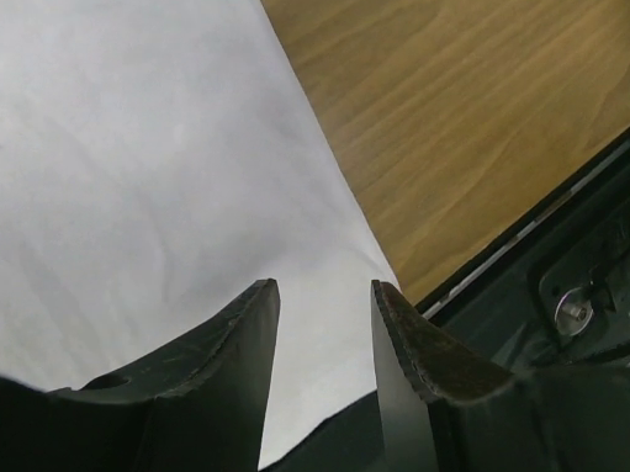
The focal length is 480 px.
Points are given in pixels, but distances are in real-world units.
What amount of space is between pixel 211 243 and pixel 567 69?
0.624ft

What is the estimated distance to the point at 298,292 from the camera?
204mm

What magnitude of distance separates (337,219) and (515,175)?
9.9 cm

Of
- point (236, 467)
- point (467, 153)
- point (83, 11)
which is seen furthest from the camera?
point (467, 153)

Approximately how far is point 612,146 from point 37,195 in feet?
0.899

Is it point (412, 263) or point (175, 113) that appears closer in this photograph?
point (175, 113)

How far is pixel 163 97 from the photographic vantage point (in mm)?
168

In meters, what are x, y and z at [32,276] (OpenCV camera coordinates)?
(-0.095, 0.014, 0.167)

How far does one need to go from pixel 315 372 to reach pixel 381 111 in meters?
0.118

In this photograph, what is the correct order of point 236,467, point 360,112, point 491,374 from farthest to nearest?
point 360,112 > point 236,467 > point 491,374

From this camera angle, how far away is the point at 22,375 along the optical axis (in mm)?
173

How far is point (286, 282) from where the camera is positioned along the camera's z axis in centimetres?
20.1

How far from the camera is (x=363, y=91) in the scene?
0.194 metres

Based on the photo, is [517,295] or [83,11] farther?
[517,295]

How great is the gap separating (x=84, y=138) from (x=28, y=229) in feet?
0.116

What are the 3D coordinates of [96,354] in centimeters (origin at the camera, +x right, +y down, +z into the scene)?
(-8.0, 4.3, 18.1)

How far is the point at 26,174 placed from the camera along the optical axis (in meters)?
0.159

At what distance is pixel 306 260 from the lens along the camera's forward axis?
0.202 metres

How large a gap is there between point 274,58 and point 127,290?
0.329 ft

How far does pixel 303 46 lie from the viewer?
0.181 m

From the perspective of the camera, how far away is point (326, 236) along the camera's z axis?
203mm

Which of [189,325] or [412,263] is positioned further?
[412,263]

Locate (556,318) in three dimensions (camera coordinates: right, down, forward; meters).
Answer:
(0.136, 0.046, 0.262)
